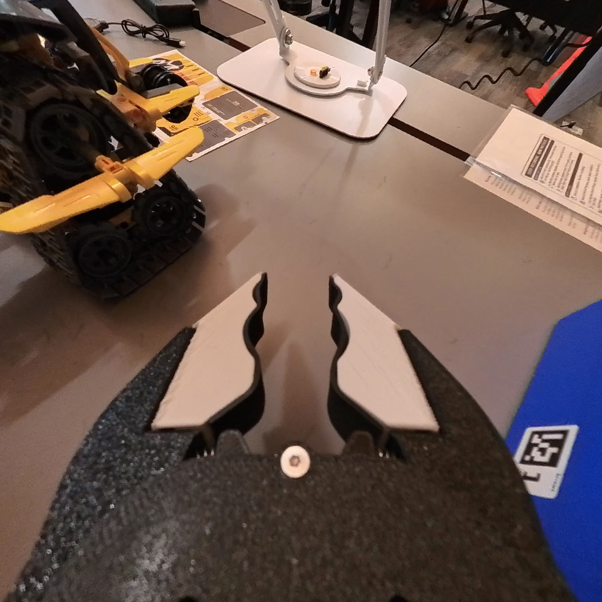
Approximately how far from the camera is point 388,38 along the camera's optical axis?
237.2 cm

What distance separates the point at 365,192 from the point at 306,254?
104 millimetres

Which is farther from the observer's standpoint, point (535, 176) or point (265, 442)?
point (535, 176)

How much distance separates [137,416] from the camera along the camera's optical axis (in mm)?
64

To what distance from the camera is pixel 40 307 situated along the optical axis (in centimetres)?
16.7

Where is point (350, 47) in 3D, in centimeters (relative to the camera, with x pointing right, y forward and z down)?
(8.0, 40.8, -40.9)

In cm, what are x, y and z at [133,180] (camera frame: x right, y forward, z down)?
(-7.5, 11.2, -5.4)

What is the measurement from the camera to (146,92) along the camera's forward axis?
0.166 metres

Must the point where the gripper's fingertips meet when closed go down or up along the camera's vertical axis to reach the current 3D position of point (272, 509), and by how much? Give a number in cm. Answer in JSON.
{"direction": "down", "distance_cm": 5.2}

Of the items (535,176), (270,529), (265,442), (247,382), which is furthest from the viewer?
(535,176)

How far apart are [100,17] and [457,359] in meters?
0.620

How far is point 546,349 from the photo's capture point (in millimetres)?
192

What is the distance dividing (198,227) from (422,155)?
0.267m

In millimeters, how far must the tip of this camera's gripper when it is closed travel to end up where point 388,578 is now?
128

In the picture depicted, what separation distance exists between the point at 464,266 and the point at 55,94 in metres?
0.278

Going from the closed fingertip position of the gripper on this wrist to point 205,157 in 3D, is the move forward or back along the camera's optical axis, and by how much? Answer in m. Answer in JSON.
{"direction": "forward", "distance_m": 0.100}

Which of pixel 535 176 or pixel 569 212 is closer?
pixel 569 212

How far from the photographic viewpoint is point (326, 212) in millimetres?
237

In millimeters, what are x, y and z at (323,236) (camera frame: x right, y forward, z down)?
(20, 223, -57)

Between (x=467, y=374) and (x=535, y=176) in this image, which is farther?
(x=535, y=176)

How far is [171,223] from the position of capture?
186 mm

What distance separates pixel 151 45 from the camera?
33.9cm

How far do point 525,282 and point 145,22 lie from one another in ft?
1.938

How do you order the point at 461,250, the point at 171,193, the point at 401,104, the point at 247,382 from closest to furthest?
the point at 247,382, the point at 171,193, the point at 461,250, the point at 401,104

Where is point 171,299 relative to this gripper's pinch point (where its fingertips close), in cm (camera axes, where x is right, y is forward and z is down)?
(-9.2, 2.8, 1.3)

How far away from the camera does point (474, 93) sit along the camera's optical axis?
2.052 m

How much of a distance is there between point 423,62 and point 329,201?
2984 millimetres
